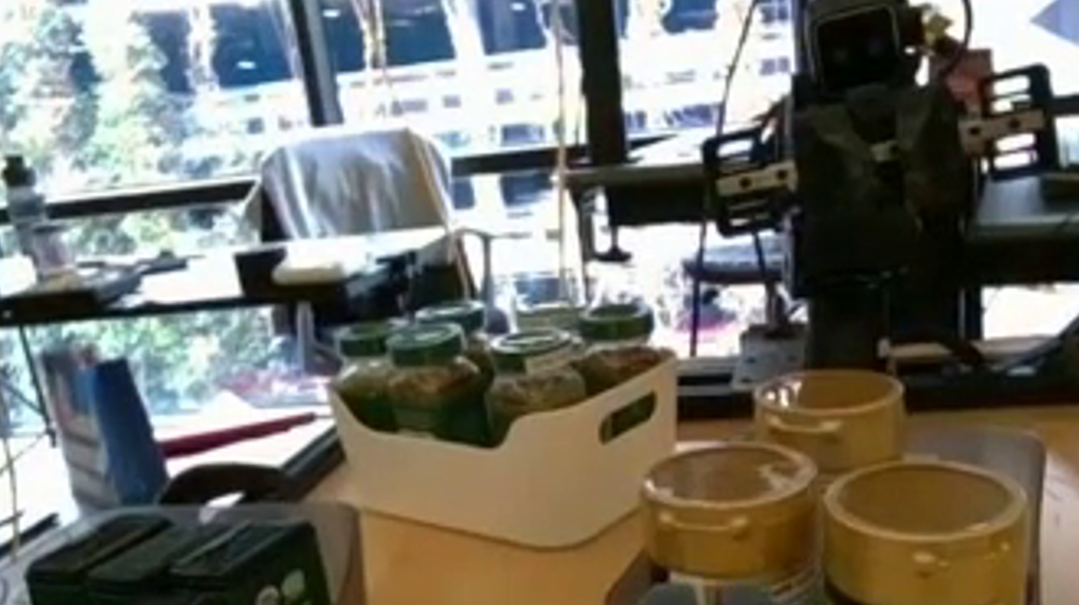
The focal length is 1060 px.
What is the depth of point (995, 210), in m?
1.02
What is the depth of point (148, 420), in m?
2.93
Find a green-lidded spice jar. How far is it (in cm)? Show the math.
Position in the image: (436, 387)
Edges: (438, 325), (438, 439)
Apparent span = 439 - 325 = 114 px
Actual span ≈ 6.6 cm
Depth = focal length * actual span / apparent span = 1060 * 6.6 / 114 = 61.4 cm
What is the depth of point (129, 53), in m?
3.27
